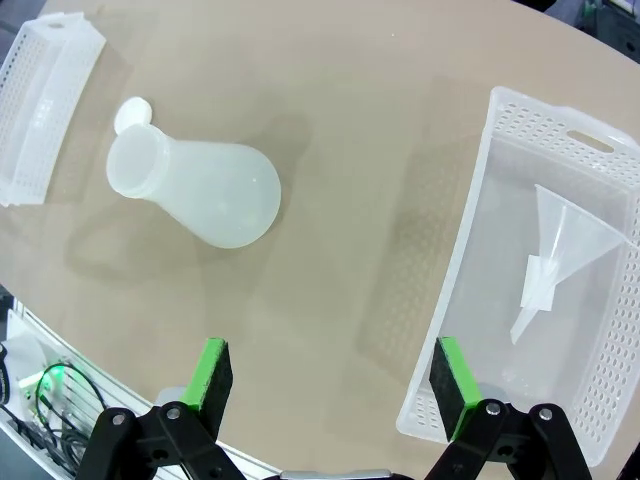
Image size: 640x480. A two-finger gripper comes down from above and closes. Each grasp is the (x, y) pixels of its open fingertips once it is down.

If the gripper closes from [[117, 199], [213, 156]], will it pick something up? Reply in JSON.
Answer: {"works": true}

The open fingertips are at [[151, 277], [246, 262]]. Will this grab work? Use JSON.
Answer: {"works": false, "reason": "misses"}

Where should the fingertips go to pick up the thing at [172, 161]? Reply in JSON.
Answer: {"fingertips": [[155, 221], [193, 128]]}

